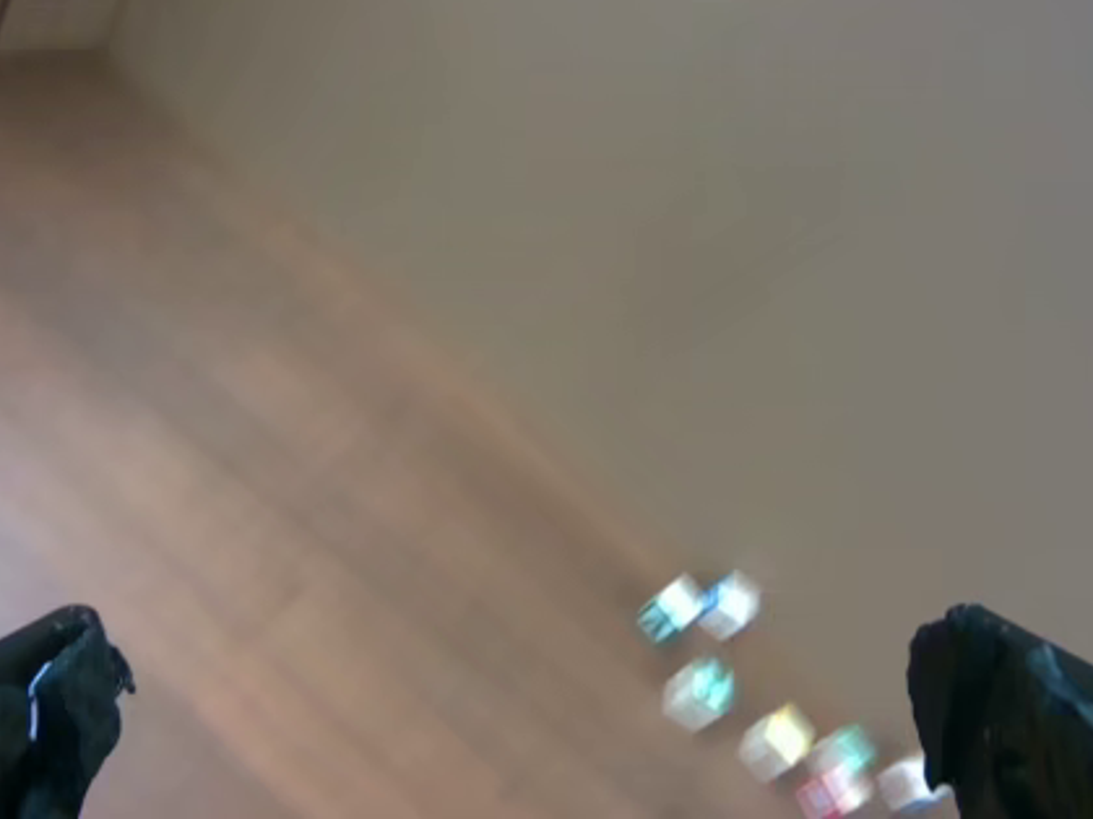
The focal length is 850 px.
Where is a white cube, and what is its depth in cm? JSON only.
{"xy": [737, 596], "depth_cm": 70.8}
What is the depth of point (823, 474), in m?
0.667
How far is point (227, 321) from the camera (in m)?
0.619
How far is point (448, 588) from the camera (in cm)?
56.8
